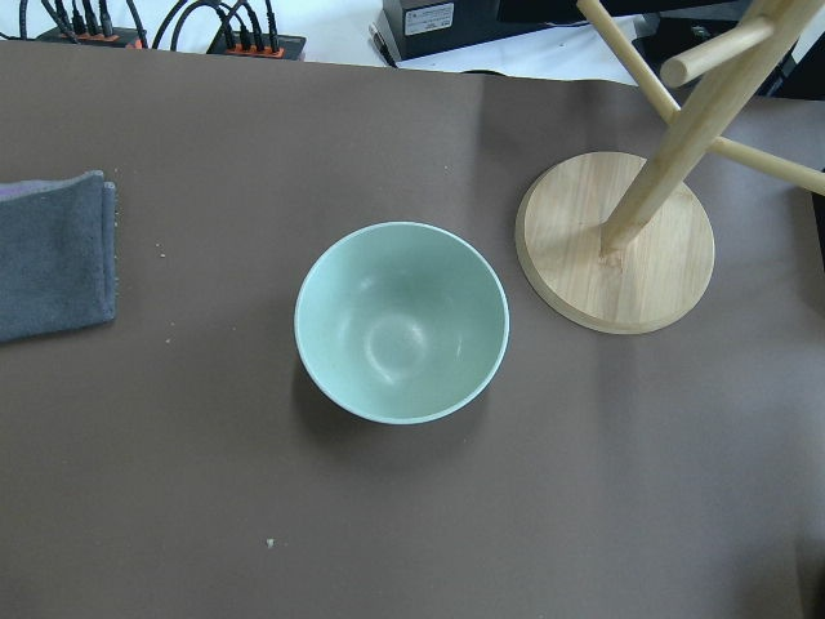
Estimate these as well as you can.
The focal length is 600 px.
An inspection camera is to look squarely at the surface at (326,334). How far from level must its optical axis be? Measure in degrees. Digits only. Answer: 29
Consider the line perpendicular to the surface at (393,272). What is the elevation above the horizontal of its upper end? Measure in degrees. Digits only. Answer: 38
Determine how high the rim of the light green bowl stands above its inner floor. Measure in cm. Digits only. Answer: 4.7
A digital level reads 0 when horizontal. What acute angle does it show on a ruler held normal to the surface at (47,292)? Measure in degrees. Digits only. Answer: 86
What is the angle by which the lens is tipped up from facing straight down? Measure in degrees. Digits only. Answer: 20
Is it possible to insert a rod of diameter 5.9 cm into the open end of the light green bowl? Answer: yes
